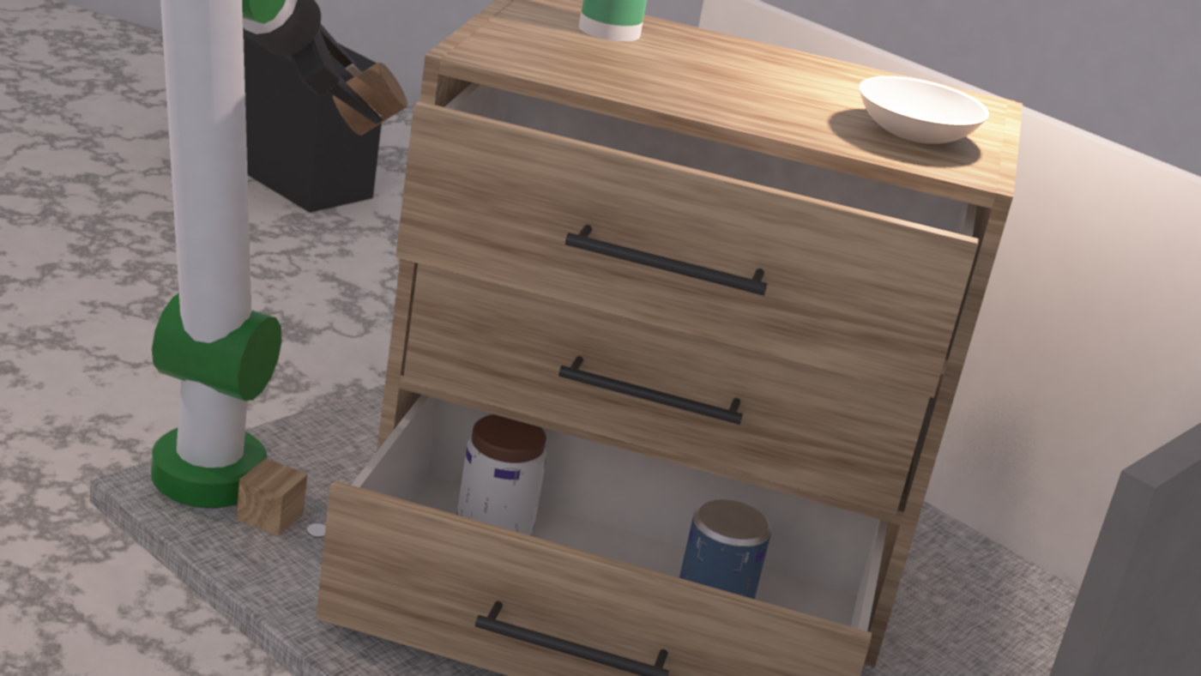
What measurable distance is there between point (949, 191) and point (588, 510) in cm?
53.1

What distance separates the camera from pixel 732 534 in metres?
1.568

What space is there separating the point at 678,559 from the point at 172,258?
2516 mm

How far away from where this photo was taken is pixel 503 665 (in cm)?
150.9

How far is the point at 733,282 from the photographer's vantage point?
138.4cm

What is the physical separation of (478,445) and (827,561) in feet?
1.203

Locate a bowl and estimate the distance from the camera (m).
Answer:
[921,106], 1.560 m

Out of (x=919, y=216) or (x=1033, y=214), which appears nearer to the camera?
(x=919, y=216)

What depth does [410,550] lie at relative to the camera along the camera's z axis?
1.483 m

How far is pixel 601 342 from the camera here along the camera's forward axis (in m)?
1.556

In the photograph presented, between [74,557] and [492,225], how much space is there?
1721 mm

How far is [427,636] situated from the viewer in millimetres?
1517

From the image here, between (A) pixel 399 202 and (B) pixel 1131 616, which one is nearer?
(B) pixel 1131 616

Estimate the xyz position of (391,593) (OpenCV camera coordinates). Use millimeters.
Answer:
(-183, 224, 1507)

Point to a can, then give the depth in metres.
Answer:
[727,547], 1.563 metres

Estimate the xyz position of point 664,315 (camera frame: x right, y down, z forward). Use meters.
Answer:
(0.054, -0.019, 1.451)

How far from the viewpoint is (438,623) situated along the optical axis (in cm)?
150.8

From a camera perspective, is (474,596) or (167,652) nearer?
(474,596)

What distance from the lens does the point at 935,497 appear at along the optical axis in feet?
6.734
